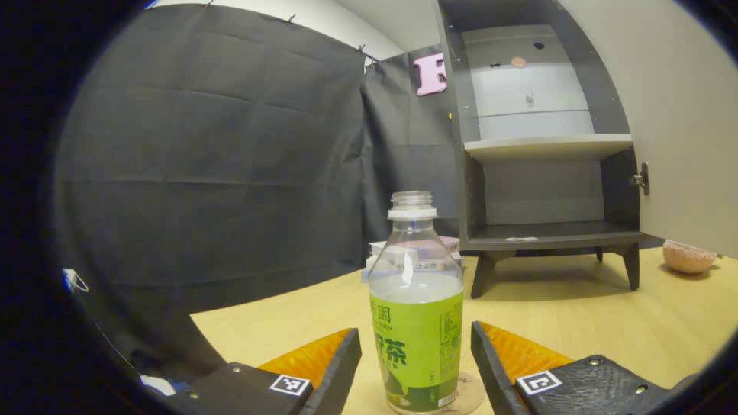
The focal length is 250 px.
From where the picture was taken, pixel (317, 313) is about 410 millimetres away.
Comparing pixel (433, 313) with pixel (430, 29), the object at greater depth is pixel (430, 29).
The distance between the lens and pixel (332, 238) is 1096 millimetres.
Pixel (287, 40) is at a depth of 994 millimetres.
From where the picture was taken, pixel (272, 141) is about 952 millimetres away.
The z-distance from the camera to pixel (414, 85) is 1221 millimetres.
